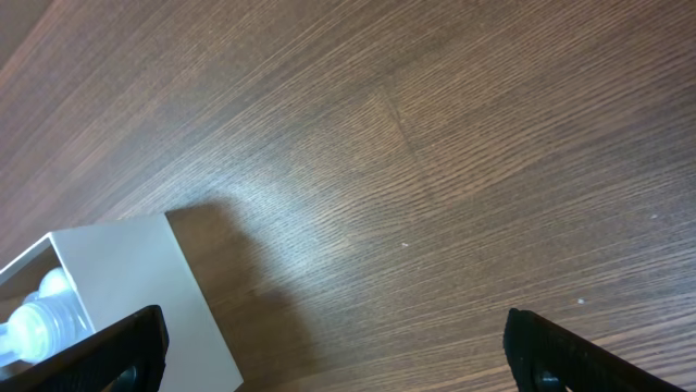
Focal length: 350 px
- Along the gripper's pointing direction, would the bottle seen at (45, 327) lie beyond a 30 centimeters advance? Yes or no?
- No.
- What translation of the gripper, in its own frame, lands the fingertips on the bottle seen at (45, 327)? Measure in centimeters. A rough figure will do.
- Left: 21 centimeters, down: 11 centimeters, forward: 11 centimeters.
